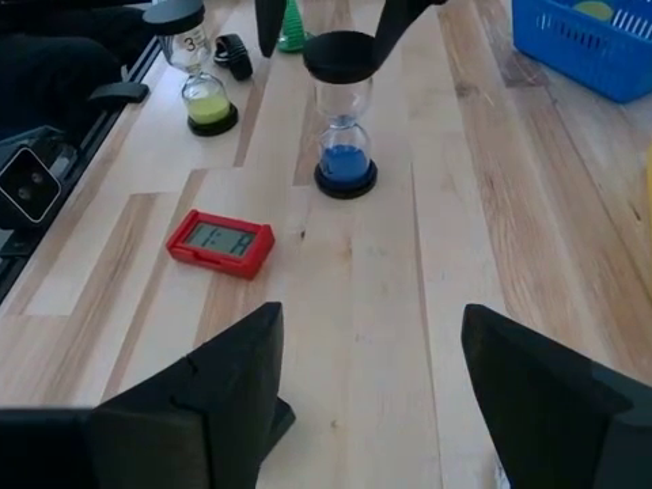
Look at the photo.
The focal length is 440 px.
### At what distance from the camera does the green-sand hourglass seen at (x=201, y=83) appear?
Somewhere near 37.3 centimetres.

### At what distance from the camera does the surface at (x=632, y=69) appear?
Somewhere near 33.0 centimetres.

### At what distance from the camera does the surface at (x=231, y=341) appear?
Somewhere near 8.2 centimetres.

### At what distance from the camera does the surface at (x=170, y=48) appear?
Somewhere near 33.9 centimetres.

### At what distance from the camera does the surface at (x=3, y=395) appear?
Somewhere near 24.8 centimetres.

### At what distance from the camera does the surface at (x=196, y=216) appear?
Somewhere near 30.6 centimetres.

